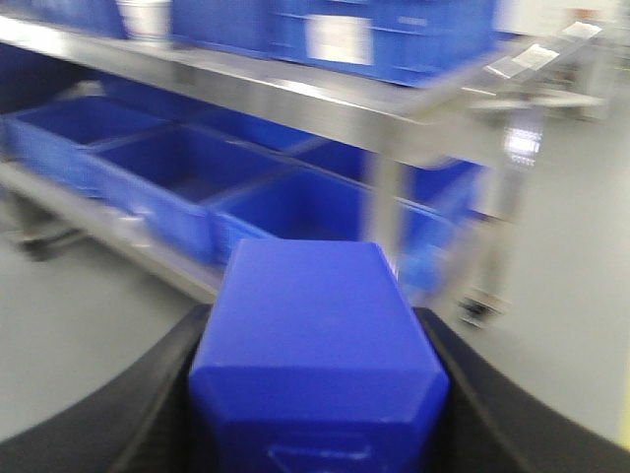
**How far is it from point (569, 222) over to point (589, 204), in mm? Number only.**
231

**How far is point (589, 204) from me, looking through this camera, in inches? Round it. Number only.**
90

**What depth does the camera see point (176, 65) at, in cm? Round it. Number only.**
86

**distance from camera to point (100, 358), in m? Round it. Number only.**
1.44

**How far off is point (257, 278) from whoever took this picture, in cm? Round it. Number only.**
12

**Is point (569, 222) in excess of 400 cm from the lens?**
No

